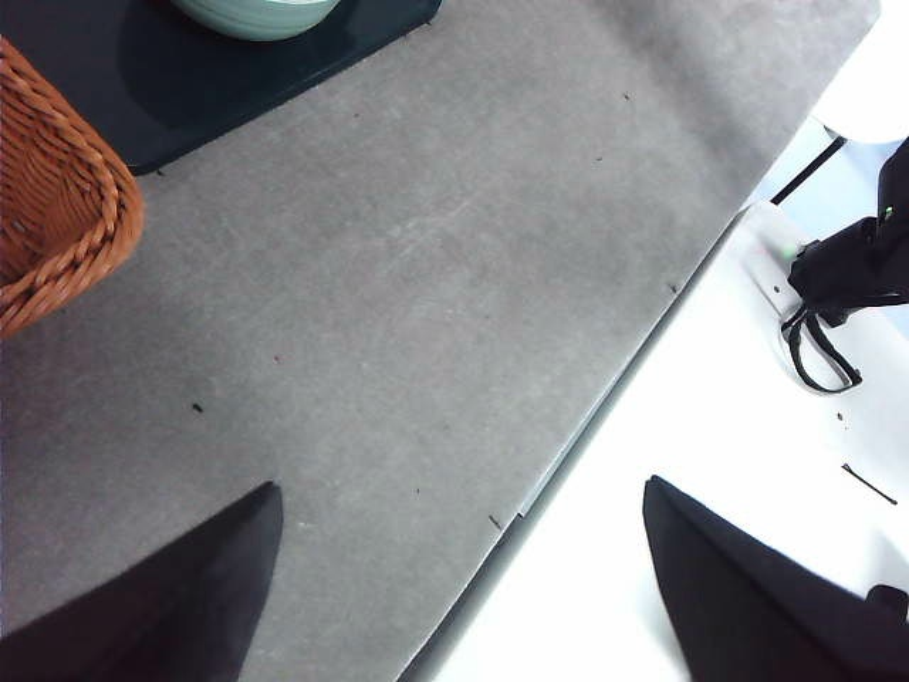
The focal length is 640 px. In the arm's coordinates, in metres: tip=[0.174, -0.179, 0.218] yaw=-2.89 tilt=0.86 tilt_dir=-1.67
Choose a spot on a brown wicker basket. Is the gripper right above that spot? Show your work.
Brown wicker basket: at (71, 199)
Spot straight below the gripper: (307, 582)
Error right in the image ≈ -0.115 m
Error up in the image ≈ 0.136 m
Image right, in the arm's axes = (cos(yaw), sin(yaw)) = (cos(-2.89), sin(-2.89)) = (-0.969, -0.249)
Image up, in the arm's axes = (-sin(yaw), cos(yaw)) = (0.249, -0.969)
Move = error right * image right + error up * image up = -0.115 * (-0.969, -0.249) + 0.136 * (0.249, -0.969) = (0.145, -0.103) m
New position = tip + move = (0.174, -0.179) + (0.145, -0.103) = (0.319, -0.282) m
Distance to move = sqrt(0.145^2 + (-0.103)^2) = 0.178 m
Lined up (within 0.02 m)? 0.178 >= 0.02, so no
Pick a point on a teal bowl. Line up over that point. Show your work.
Teal bowl: at (276, 27)
Spot straight below the gripper: (307, 582)
Error right in the image ≈ -0.050 m
Error up in the image ≈ 0.261 m
Image right, in the arm's axes = (cos(yaw), sin(yaw)) = (cos(-2.89), sin(-2.89)) = (-0.969, -0.249)
Image up, in the arm's axes = (-sin(yaw), cos(yaw)) = (0.249, -0.969)
Move = error right * image right + error up * image up = -0.050 * (-0.969, -0.249) + 0.261 * (0.249, -0.969) = (0.113, -0.240) m
New position = tip + move = (0.174, -0.179) + (0.113, -0.240) = (0.287, -0.419) m
Distance to move = sqrt(0.113^2 + (-0.240)^2) = 0.265 m
Lined up already (within 0.02 m)? 0.265 >= 0.02, so no
